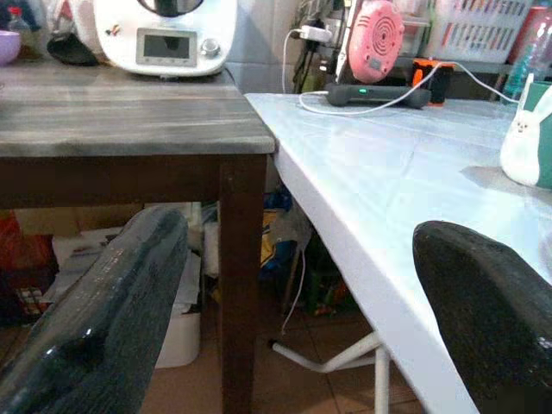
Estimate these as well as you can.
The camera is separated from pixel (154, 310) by 0.074 meters.
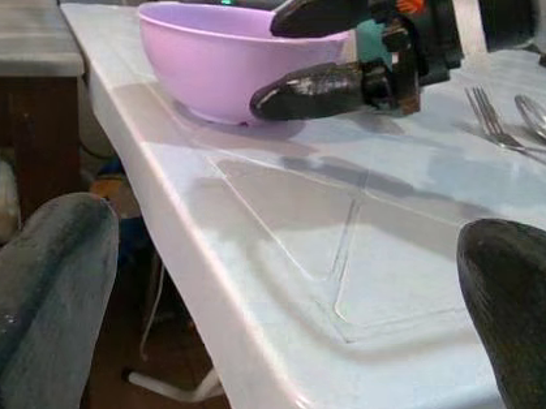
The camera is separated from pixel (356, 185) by 0.298 meters.
